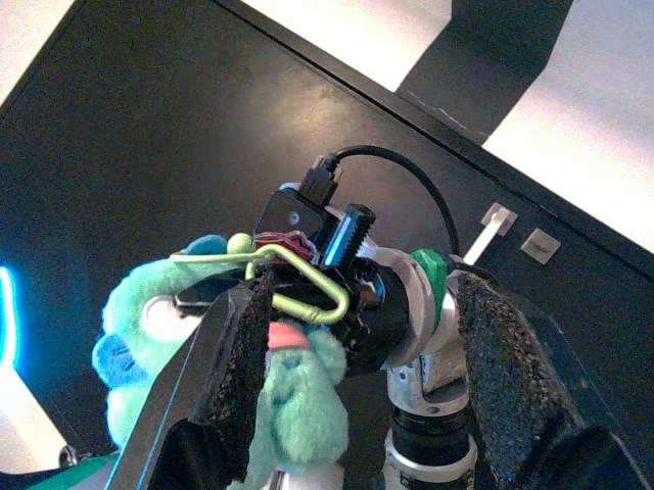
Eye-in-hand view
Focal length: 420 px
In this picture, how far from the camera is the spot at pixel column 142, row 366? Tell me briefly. The spot at pixel column 142, row 366 has a depth from the camera of 13.6cm.
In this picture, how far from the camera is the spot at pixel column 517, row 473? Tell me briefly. The spot at pixel column 517, row 473 has a depth from the camera of 7.5cm.
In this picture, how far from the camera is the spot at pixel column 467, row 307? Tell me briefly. The spot at pixel column 467, row 307 has a depth from the camera of 10.5cm.
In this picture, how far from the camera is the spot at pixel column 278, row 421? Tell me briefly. The spot at pixel column 278, row 421 has a depth from the camera of 12.1cm.
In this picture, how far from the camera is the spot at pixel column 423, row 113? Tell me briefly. The spot at pixel column 423, row 113 has a depth from the camera of 72.7cm.
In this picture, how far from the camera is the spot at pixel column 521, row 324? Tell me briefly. The spot at pixel column 521, row 324 has a depth from the camera of 8.3cm.
